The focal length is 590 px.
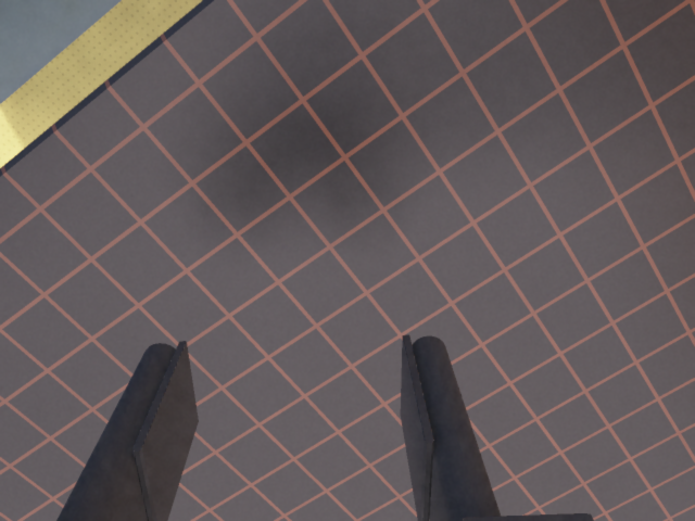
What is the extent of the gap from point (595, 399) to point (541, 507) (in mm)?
56

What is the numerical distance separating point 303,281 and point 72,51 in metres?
0.761

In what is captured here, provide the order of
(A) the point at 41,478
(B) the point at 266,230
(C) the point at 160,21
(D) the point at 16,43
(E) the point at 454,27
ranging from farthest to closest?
(C) the point at 160,21 → (D) the point at 16,43 → (A) the point at 41,478 → (B) the point at 266,230 → (E) the point at 454,27

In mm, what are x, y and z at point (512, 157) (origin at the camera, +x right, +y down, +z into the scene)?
(51, -32, 180)

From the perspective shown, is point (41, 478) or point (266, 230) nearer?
point (266, 230)

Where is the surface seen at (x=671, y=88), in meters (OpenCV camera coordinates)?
(0.096, -0.051, 0.175)

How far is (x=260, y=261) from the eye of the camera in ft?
0.621

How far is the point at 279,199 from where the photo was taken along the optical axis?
181 mm

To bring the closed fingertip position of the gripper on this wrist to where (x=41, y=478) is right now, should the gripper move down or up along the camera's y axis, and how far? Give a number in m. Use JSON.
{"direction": "down", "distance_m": 0.054}

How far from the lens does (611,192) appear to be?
0.614 feet

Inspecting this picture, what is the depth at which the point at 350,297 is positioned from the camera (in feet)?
0.646

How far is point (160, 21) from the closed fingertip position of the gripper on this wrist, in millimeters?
777

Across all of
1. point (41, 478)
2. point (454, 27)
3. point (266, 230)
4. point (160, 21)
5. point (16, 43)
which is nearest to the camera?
point (454, 27)

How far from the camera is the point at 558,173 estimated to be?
0.183 meters

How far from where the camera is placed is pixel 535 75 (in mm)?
171

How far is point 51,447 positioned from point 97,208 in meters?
0.097

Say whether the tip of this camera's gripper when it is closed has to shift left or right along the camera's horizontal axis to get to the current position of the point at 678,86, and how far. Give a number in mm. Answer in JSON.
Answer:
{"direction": "right", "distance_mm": 110}

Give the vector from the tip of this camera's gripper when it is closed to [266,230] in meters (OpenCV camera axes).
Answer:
(-0.014, -0.037, 0.048)

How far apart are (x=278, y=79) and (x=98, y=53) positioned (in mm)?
747

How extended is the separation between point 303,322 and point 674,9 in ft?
0.478

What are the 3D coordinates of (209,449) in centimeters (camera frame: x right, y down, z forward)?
(-5.2, 7.1, 22.0)

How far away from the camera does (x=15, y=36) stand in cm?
58.2

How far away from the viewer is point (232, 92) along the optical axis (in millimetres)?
167

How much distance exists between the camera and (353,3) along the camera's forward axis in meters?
0.160

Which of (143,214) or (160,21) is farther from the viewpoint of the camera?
(160,21)

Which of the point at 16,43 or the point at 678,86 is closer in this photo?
the point at 678,86

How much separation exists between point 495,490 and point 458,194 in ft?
0.418
